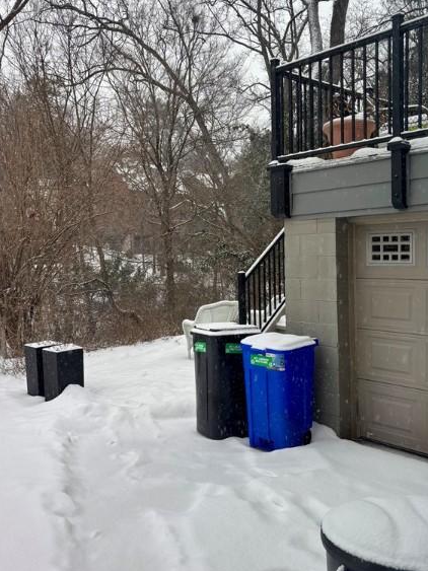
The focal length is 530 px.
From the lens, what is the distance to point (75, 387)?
228 inches

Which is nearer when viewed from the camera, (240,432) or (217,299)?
(240,432)

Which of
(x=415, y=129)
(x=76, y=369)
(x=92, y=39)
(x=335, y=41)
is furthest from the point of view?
(x=92, y=39)

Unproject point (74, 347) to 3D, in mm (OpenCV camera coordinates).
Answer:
(-1596, 708, 6110)

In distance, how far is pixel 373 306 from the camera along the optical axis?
4555 millimetres

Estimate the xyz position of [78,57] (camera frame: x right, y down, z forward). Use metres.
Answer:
(-3.99, -6.73, 15.57)

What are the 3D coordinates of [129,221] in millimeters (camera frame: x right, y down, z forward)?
(-2619, -1974, 16441)

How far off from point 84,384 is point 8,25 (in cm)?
1251

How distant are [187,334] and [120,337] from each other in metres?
5.96

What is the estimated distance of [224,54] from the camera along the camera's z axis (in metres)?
16.5

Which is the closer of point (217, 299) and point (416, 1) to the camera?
point (416, 1)

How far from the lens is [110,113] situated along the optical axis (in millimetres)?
15612

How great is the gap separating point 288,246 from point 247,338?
1.01 meters

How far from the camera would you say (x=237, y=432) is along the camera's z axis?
15.5 ft

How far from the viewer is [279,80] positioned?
4976mm

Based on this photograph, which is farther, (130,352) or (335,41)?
(335,41)

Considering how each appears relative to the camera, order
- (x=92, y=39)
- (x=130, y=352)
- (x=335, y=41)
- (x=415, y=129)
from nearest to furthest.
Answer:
(x=415, y=129)
(x=130, y=352)
(x=335, y=41)
(x=92, y=39)

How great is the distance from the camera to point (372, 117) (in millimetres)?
5204

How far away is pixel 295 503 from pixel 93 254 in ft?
41.4

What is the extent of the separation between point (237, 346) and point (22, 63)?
12281 mm

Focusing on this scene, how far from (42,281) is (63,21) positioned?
9.45 metres

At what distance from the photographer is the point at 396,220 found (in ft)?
14.1

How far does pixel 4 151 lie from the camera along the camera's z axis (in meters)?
9.86
